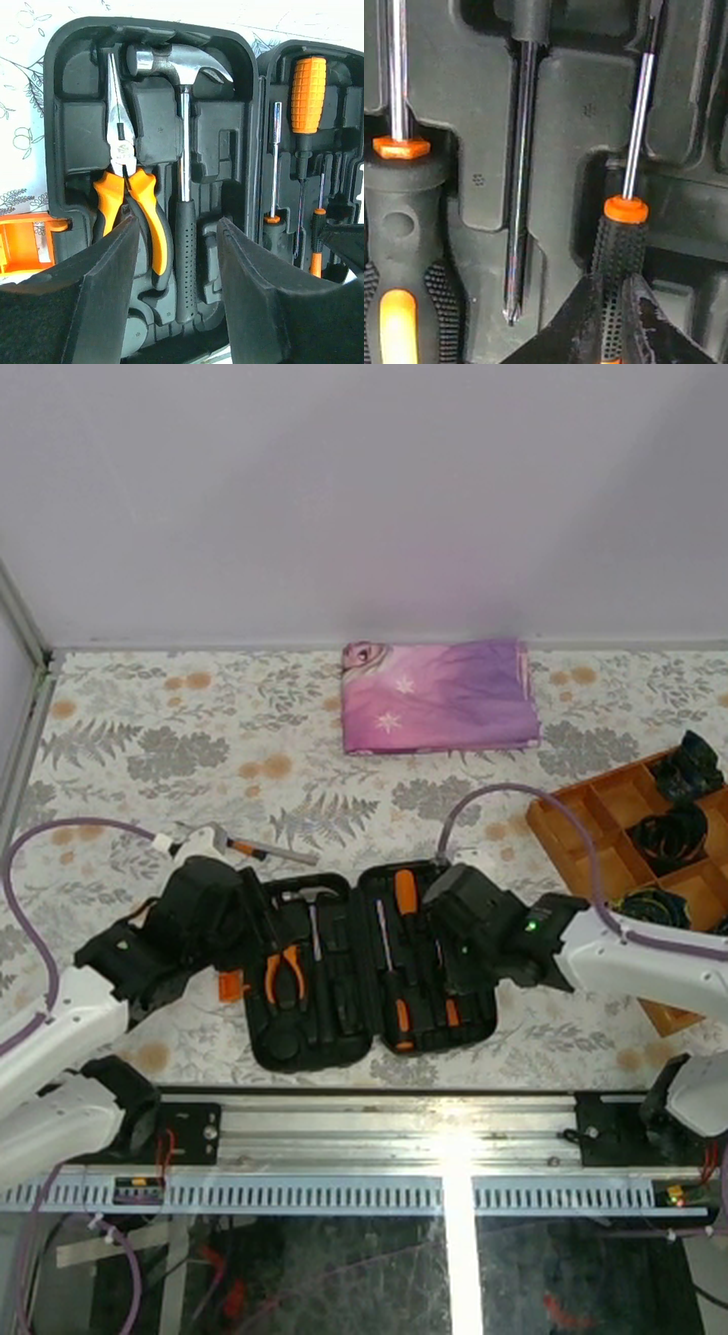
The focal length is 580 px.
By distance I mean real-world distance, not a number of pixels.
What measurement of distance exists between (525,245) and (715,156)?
5.6cm

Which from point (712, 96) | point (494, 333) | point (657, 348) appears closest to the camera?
point (657, 348)

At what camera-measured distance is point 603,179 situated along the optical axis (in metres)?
0.14

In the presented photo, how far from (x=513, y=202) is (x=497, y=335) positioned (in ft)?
0.16

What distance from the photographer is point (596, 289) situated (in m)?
0.13

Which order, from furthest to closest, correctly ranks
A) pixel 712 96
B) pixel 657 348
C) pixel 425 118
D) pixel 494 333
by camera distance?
pixel 494 333
pixel 425 118
pixel 712 96
pixel 657 348

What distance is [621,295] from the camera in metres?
0.14

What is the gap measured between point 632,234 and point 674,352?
5.0 centimetres

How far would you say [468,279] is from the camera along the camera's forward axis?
6.90 inches

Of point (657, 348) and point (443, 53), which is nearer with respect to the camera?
point (657, 348)

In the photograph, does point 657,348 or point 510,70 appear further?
point 510,70

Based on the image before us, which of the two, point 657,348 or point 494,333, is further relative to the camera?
point 494,333

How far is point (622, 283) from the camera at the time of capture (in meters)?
0.14

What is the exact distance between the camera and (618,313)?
142 millimetres

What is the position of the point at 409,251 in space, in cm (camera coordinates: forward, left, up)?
(16.2, 3.7, -1.9)

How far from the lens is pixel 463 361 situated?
0.19 metres

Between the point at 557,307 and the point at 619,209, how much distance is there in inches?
1.52

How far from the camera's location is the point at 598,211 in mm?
149

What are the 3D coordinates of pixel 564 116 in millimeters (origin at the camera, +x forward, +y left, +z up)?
(139, -5, 15)

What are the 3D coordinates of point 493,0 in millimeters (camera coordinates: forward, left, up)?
(141, 12, 43)

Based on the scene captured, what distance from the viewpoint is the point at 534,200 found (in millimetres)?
150

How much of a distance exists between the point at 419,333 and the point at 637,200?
76 mm

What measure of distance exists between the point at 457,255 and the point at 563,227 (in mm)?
39
